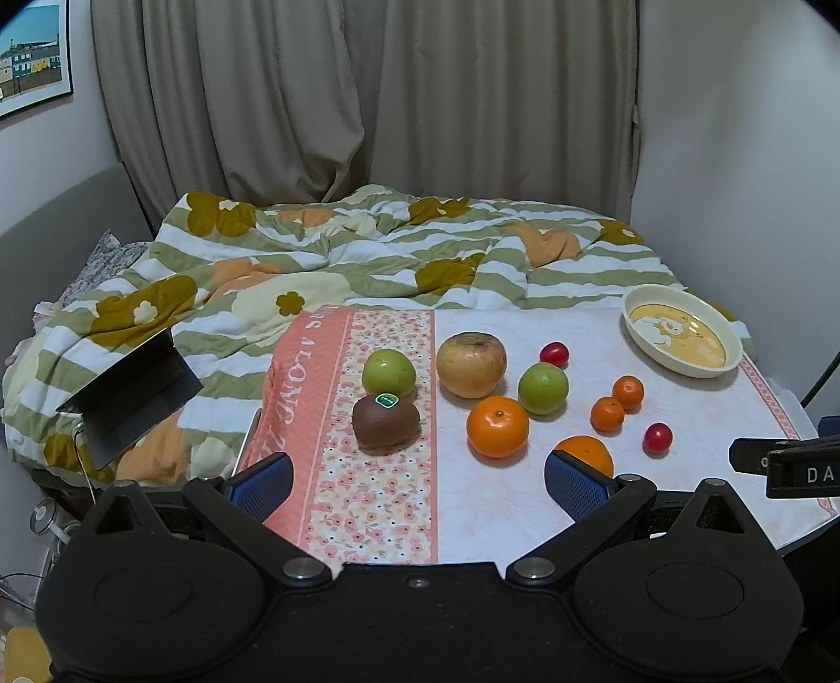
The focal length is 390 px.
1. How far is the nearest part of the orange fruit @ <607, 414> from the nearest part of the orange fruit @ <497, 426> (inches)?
3.2
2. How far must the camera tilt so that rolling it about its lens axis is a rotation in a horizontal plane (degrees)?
51
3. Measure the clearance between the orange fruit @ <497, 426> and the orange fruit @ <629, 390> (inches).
4.8
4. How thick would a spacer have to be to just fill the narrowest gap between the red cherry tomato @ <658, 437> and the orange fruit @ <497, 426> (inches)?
5.0
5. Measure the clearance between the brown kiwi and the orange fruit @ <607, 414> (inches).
6.9
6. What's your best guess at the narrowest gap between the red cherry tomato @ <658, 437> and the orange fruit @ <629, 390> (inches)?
1.5
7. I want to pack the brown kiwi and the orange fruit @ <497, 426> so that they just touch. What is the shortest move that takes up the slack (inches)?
1.8
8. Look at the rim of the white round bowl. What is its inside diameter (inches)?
7.4
